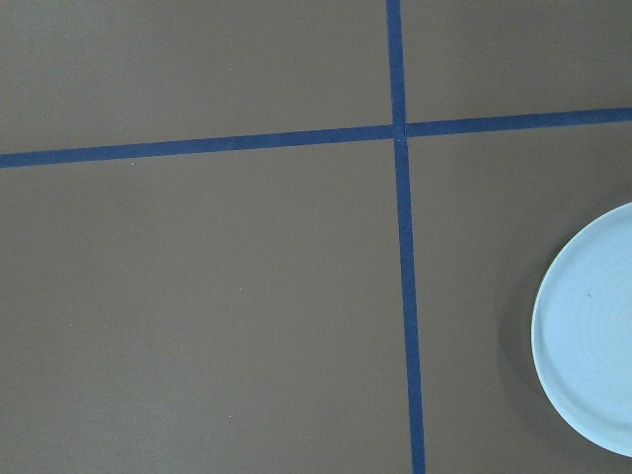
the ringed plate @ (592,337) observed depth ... 13.4 inches
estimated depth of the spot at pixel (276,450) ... 14.4 inches
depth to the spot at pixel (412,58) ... 13.4 inches
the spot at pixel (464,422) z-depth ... 14.0 inches
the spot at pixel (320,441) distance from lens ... 14.3 inches
